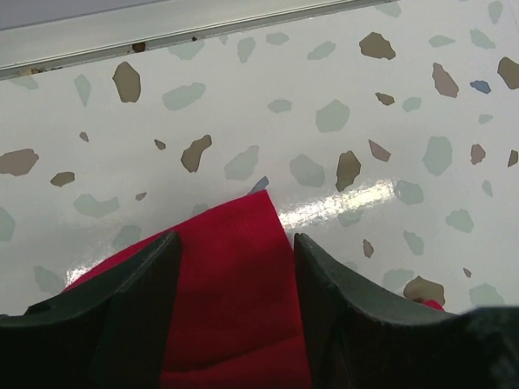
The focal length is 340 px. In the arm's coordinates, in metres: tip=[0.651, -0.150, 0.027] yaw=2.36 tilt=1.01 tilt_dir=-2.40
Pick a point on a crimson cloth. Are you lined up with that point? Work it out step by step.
Crimson cloth: at (236, 334)
Where the gripper would land if lowered vertically: (236, 239)
Gap right in the picture ≈ 0.001 m
Gap up in the picture ≈ -0.040 m
Picture right, in the arm's axes = (cos(yaw), sin(yaw)) = (cos(2.36), sin(2.36)) = (-0.710, 0.704)
Picture up, in the arm's axes = (-sin(yaw), cos(yaw)) = (-0.704, -0.710)
Move = gap right · picture right + gap up · picture up = 0.001 · (-0.710, 0.704) + (-0.040) · (-0.704, -0.710) = (0.027, 0.029) m
Goal = tip + move = (0.651, -0.150) + (0.027, 0.029) = (0.678, -0.121) m
Distance to move = √(0.027² + 0.029²) = 0.040 m
Lined up (within 0.02 m)? 0.040 ≥ 0.02, so no
